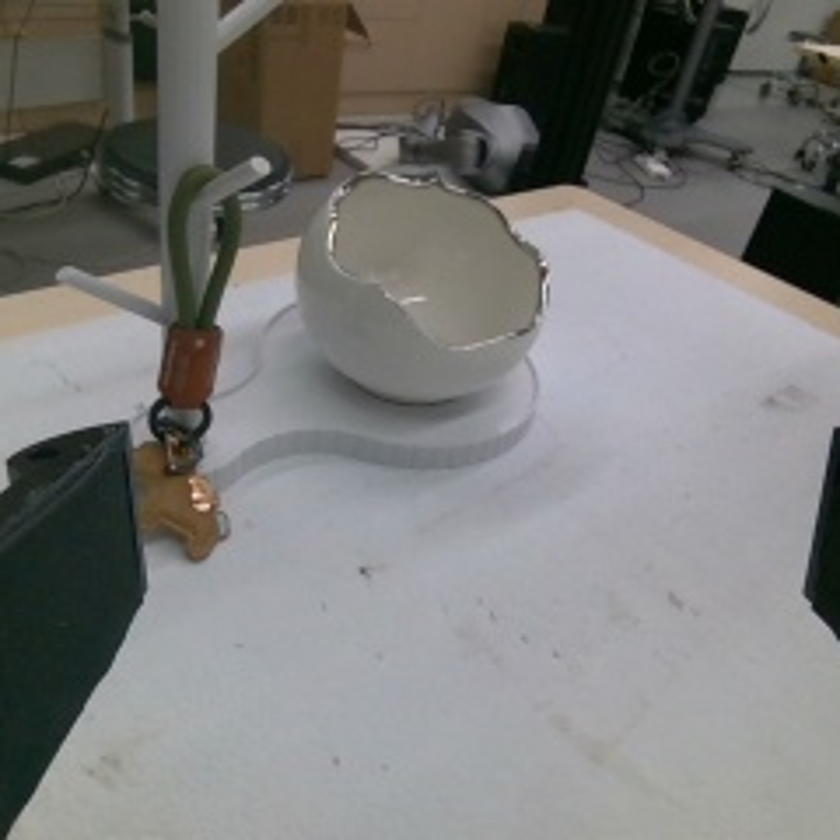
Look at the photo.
What gripper opening do I need for the white bowl @ (421, 281)? A rough figure will do.
Answer:
Around 12 cm.
So how far away from us is the white bowl @ (421, 281) in this picture? A rough figure will do.
Answer:
Around 45 cm.
